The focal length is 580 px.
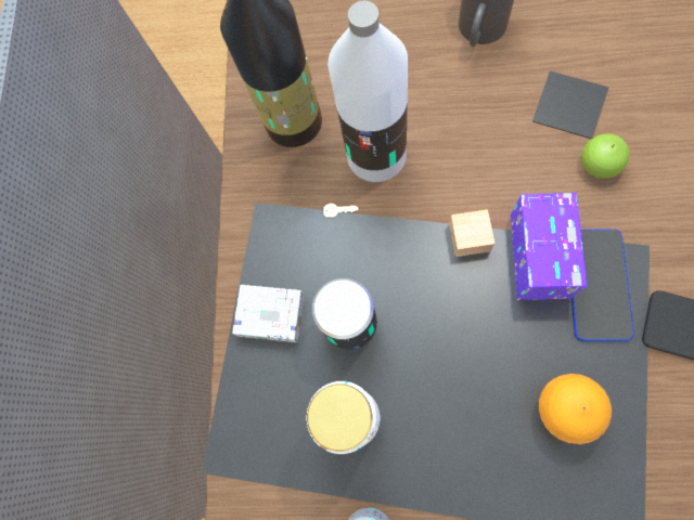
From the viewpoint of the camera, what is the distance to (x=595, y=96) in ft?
2.806

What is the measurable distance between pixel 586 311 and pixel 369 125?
37.5cm

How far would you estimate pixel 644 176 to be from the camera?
0.820m

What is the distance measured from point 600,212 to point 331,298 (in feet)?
1.322

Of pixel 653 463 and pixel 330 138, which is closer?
pixel 653 463

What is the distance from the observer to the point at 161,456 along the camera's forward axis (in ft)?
3.882

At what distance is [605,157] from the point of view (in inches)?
30.60

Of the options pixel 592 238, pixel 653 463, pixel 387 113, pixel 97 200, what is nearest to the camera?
pixel 387 113

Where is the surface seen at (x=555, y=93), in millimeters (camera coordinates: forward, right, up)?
(863, 308, 246)

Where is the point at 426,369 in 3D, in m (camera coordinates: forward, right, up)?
(0.774, 0.106, -0.146)

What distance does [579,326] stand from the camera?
0.763 meters

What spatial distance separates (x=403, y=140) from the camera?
2.558 feet

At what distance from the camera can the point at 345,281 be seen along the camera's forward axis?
0.703 meters

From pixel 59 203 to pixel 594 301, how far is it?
767mm

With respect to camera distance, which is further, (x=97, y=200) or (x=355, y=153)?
(x=97, y=200)

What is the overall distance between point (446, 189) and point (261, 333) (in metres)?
0.331

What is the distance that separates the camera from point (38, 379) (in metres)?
0.793
